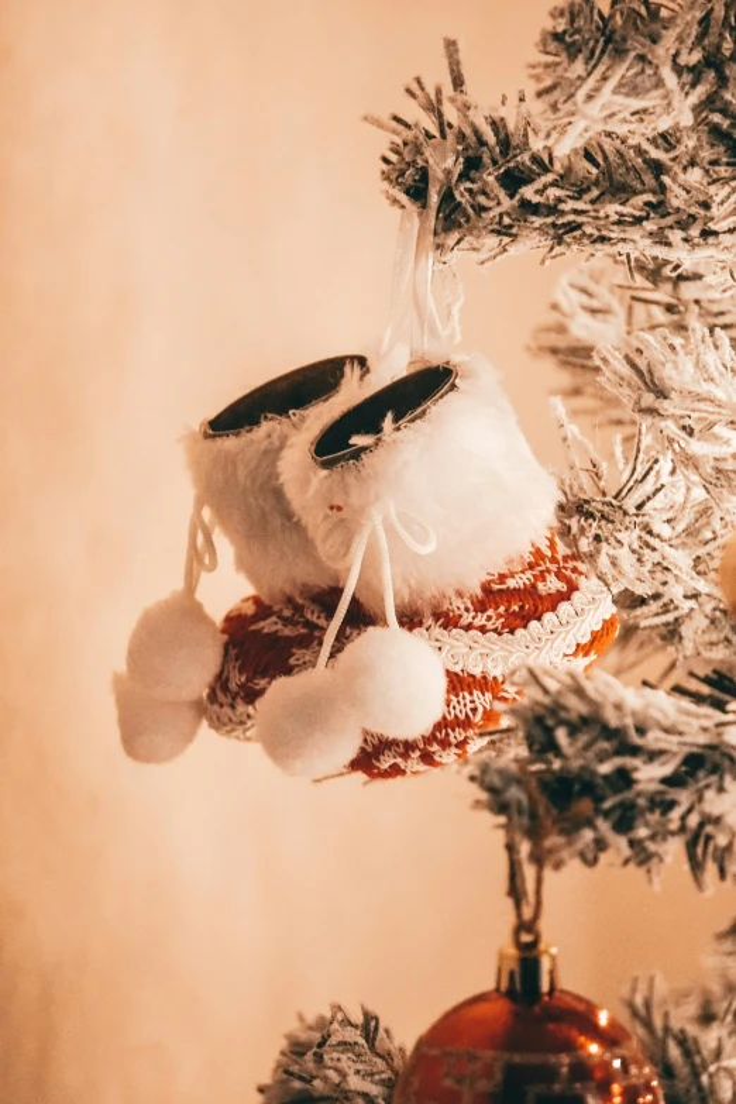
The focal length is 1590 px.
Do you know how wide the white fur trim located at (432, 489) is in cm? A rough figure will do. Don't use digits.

five centimetres

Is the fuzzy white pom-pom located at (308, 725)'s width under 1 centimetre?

nope

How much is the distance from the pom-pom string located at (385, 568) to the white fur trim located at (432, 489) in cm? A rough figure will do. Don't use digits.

two centimetres

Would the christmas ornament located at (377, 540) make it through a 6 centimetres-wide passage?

nope

